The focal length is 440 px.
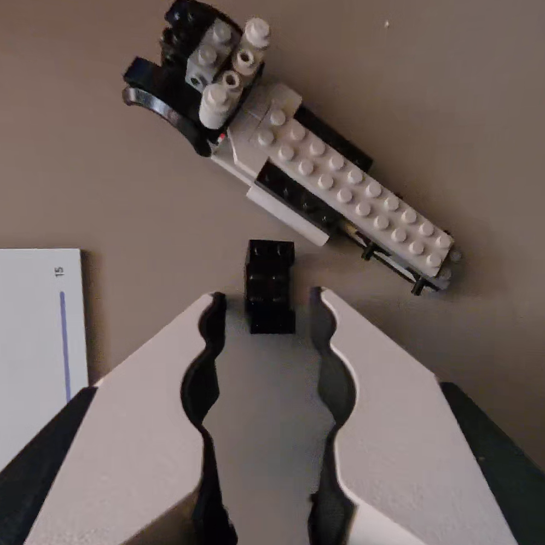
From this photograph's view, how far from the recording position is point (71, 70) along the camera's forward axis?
15.6 cm

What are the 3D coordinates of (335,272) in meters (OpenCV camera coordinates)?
(0.023, 0.002, 0.169)

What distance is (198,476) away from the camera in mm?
69

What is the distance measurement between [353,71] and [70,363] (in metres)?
0.150

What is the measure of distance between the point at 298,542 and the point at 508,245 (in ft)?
0.489

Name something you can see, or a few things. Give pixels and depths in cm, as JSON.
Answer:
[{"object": "black brick", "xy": [270, 294], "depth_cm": 15.3}, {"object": "half-built model", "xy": [291, 143], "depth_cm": 15.5}]

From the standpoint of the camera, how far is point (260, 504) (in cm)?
14.5

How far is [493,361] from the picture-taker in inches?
7.16

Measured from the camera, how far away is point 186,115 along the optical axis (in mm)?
141

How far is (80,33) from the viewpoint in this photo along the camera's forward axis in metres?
0.159

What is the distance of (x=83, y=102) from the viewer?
155mm

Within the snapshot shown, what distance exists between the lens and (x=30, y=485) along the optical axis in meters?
0.068

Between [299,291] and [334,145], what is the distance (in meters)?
0.052

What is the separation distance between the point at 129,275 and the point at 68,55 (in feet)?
0.240

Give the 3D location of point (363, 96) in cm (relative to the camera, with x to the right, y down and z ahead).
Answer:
(3.5, -6.6, 18.5)
